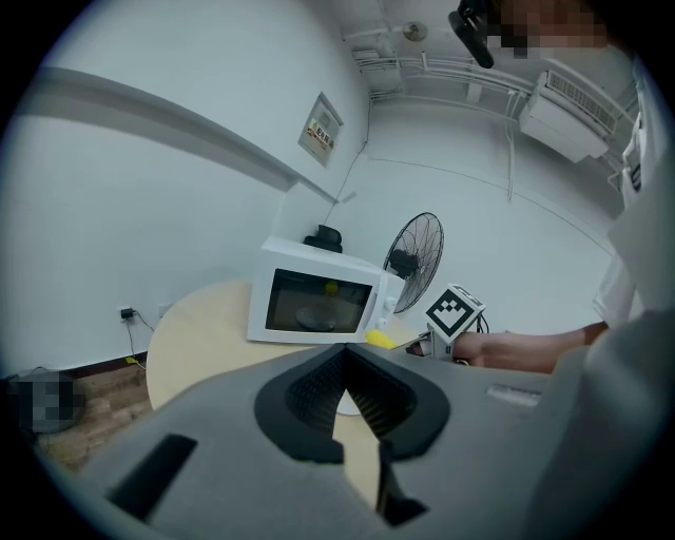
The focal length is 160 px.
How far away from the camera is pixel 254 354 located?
1.100 feet

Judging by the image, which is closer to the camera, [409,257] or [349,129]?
[409,257]

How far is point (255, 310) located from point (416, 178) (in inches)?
72.34

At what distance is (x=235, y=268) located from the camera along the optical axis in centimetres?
110.4

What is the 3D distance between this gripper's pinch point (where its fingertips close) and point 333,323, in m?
0.356

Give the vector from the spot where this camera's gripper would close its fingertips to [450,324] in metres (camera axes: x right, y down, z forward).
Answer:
(0.147, 0.027, 0.081)

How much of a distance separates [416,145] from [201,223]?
7.083 feet

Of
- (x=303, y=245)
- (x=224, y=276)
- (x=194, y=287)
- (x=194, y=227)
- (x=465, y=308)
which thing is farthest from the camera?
(x=224, y=276)

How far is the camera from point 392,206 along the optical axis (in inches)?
62.21

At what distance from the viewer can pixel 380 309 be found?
1.536 feet

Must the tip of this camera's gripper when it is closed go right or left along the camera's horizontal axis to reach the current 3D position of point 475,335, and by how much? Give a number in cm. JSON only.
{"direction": "right", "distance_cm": 20.3}

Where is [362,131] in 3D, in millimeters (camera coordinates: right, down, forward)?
(271, -1693, 1612)

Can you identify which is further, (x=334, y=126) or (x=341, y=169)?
(x=341, y=169)

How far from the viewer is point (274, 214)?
126.8 centimetres

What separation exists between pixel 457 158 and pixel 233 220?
218.8 cm

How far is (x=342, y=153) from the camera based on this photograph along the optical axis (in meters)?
1.502

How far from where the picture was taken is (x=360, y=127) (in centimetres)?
154.6

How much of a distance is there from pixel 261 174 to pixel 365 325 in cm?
122.0

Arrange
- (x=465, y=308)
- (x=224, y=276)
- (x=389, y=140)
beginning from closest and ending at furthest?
(x=465, y=308) < (x=224, y=276) < (x=389, y=140)

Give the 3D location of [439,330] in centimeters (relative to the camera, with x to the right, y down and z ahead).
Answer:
(14.2, 9.1, 19.8)

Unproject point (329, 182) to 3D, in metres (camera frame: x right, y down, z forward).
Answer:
(-0.111, -0.866, 1.515)

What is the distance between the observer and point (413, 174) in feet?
4.857

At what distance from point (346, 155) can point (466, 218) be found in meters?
1.430

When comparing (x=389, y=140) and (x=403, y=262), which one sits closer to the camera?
(x=403, y=262)

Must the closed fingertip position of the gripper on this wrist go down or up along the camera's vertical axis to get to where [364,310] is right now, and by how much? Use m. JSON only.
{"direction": "down", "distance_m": 0.078}

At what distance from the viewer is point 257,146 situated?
0.768 metres

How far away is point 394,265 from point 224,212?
4.215ft
